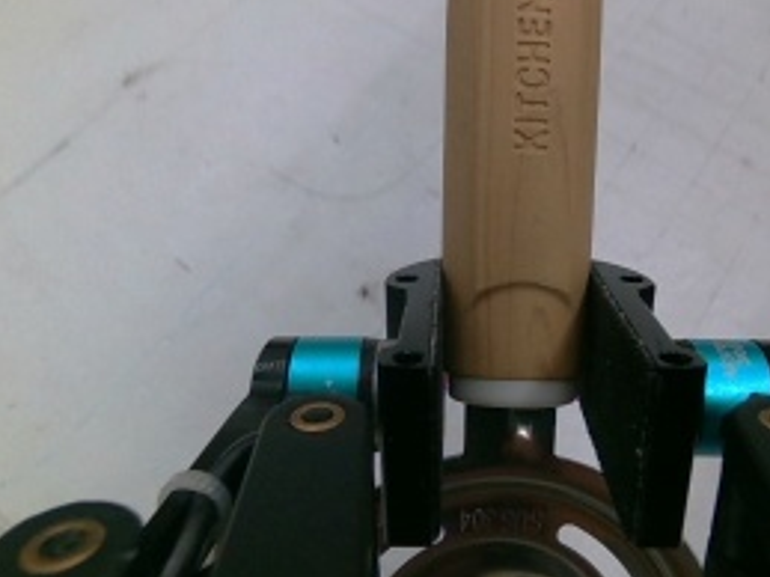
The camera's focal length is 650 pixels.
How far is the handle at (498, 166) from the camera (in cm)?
9.6
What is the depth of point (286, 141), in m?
0.22
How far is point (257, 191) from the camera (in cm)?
20.9
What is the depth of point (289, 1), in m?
0.25
